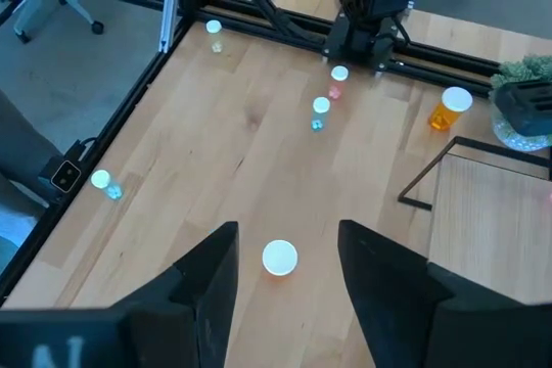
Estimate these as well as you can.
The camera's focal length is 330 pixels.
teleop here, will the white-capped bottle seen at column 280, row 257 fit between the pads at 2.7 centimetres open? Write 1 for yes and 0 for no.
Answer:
0
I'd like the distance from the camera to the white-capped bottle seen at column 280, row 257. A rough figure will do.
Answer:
17 inches, roughly.
